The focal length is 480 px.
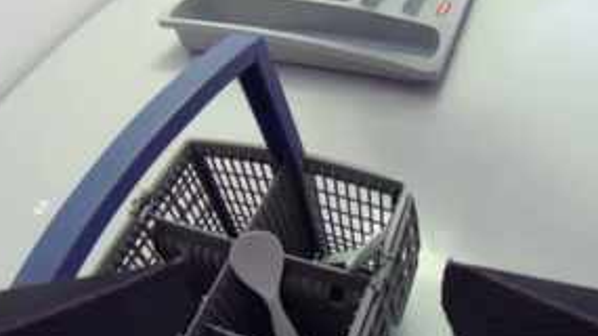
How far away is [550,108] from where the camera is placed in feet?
1.413

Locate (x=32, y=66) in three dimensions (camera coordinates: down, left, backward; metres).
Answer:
(-0.168, 0.451, -0.701)

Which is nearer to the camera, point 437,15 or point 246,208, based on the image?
point 246,208

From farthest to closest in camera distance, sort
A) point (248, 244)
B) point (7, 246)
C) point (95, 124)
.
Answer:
1. point (95, 124)
2. point (7, 246)
3. point (248, 244)

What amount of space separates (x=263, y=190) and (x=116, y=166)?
16.9 centimetres

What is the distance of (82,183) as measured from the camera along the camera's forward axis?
14.8 centimetres

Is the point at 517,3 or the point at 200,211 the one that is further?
the point at 517,3

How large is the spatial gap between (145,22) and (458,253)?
0.592m

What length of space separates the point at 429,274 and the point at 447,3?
0.400 metres

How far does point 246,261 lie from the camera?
9.33 inches

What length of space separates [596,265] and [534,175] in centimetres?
10.2

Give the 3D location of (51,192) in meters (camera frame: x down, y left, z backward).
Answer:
(0.028, 0.274, -0.476)

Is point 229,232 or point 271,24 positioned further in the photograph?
point 271,24

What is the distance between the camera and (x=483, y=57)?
50.3 centimetres

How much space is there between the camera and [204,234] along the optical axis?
266 millimetres

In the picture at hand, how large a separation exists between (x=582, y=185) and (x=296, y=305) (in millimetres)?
275

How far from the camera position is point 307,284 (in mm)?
250

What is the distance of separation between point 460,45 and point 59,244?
19.74 inches

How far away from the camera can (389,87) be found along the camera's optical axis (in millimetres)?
493

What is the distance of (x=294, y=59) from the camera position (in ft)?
1.768

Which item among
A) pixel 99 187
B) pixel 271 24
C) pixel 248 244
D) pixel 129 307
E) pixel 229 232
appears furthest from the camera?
pixel 271 24

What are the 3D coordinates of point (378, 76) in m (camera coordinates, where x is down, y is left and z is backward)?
(-0.099, -0.087, -0.506)

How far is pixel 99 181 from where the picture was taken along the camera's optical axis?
14.8cm
